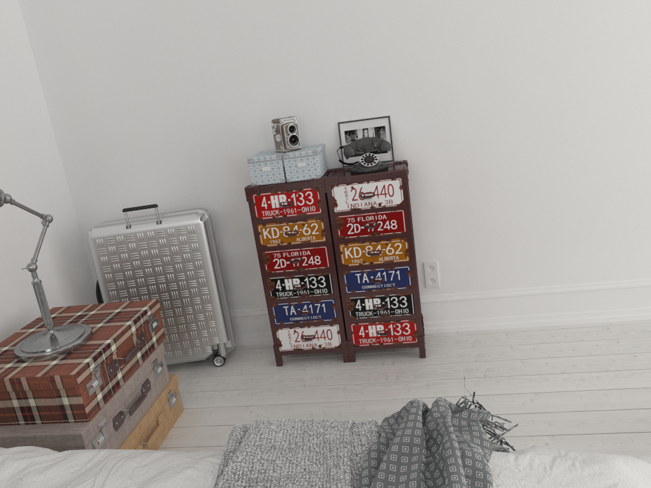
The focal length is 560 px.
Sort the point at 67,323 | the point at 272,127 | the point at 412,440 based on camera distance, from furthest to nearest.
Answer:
the point at 272,127 > the point at 67,323 > the point at 412,440

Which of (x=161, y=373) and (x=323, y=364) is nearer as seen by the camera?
(x=161, y=373)

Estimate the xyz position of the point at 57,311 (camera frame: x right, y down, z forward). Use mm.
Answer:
(-1175, 297, 2473)

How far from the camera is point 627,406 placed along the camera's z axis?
2.16 meters

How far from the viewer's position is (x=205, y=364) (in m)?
3.02

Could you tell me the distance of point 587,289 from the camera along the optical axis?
111 inches

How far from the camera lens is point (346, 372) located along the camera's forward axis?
107 inches

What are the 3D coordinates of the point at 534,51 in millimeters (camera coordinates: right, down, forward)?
(944, -872, 2548)

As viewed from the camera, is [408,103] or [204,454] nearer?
[204,454]

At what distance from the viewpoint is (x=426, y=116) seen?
2697 millimetres

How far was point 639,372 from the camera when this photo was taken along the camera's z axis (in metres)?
2.38

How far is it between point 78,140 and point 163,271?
2.83ft

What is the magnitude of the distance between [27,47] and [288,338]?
197 centimetres

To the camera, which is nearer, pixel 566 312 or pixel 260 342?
pixel 566 312

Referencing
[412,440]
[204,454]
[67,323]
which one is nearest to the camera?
[412,440]

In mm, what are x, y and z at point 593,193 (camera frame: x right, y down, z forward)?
(1280, -241, 2693)

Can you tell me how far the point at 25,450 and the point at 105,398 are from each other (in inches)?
17.4

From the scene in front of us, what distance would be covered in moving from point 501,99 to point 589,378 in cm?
130

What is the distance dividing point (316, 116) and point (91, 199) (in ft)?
4.34

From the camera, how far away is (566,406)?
7.28 ft

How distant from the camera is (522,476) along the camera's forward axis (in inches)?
44.7

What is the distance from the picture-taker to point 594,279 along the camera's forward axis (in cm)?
281

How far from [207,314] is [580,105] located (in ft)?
6.75
